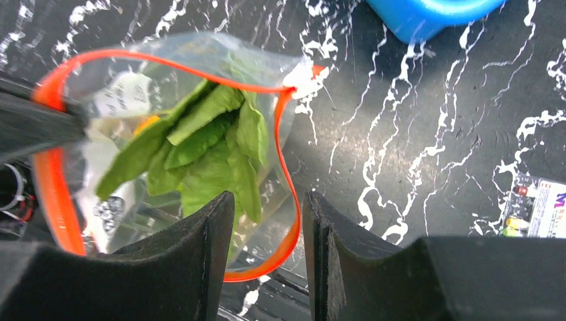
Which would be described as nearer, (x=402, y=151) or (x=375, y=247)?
(x=375, y=247)

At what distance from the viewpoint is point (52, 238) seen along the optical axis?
392 mm

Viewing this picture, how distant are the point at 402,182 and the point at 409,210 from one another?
3.3 centimetres

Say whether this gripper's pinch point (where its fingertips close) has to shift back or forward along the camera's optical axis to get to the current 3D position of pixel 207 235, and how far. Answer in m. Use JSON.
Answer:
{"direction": "back", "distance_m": 0.047}

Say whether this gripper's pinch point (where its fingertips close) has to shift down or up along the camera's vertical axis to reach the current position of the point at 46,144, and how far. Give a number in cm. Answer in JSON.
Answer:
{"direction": "up", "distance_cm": 2.6}

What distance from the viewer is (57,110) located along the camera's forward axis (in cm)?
12.6

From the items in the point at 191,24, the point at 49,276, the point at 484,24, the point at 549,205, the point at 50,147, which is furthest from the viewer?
the point at 191,24

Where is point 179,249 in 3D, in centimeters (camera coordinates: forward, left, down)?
(7.5, 2.7, 2.2)

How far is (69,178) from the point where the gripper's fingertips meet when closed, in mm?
107

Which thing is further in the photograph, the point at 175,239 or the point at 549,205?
the point at 549,205

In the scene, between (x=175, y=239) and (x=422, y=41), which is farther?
(x=422, y=41)

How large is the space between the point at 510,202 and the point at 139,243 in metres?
0.38

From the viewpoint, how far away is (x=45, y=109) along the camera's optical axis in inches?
4.81

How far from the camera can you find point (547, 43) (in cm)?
32.6

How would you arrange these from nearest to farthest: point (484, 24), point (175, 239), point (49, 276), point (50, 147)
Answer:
point (49, 276) → point (175, 239) → point (50, 147) → point (484, 24)

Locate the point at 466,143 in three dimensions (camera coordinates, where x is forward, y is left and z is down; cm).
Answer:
(33.3, -21.2, -2.3)

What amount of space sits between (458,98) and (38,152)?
0.39m

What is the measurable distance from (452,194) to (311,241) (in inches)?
10.87

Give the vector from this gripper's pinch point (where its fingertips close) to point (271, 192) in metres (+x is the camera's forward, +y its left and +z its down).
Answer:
(0.212, 0.007, 0.019)

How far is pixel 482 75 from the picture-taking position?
1.097ft

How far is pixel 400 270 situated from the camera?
44mm

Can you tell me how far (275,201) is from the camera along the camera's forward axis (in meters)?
0.36

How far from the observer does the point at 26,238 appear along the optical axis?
404mm

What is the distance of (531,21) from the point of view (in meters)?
0.33

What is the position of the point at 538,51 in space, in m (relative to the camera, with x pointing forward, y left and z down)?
(0.327, -0.291, -0.128)

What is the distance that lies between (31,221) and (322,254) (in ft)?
1.57

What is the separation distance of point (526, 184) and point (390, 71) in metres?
0.20
